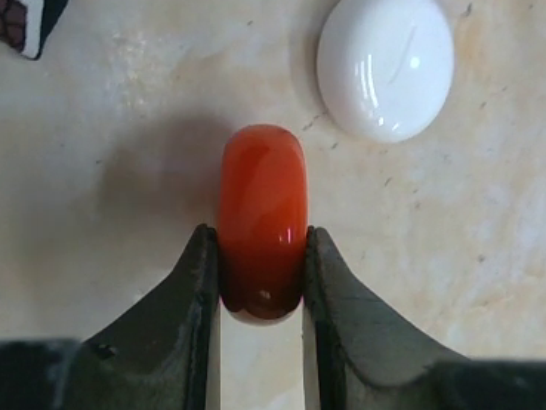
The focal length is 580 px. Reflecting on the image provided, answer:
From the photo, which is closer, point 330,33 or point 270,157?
point 270,157

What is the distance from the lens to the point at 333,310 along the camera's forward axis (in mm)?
92

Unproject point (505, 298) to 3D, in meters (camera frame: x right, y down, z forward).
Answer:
(0.103, 0.041, 0.261)

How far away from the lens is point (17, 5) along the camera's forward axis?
112 millimetres

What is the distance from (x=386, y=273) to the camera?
0.695 ft

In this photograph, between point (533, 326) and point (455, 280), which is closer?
point (455, 280)

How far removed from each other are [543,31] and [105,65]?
0.19 m

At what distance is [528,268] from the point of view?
10.58 inches

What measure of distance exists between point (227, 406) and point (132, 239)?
0.06 meters

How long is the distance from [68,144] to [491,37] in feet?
0.55

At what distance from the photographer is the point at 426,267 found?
8.85 inches

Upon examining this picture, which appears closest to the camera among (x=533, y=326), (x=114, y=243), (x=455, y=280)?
(x=114, y=243)

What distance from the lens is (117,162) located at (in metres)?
0.14

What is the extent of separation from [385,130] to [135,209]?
3.02 inches

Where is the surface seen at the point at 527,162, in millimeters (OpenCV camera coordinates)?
(111, -19, 252)

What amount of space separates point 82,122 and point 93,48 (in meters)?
0.02

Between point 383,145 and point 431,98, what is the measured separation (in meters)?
0.03

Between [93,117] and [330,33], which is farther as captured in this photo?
[330,33]

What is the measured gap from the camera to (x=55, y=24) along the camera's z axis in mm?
123

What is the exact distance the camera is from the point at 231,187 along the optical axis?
127 mm

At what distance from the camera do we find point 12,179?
0.427 feet

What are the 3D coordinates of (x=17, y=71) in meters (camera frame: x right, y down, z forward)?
(-0.057, -0.030, 0.126)

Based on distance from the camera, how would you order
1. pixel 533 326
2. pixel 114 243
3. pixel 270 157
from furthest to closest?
pixel 533 326 > pixel 114 243 > pixel 270 157
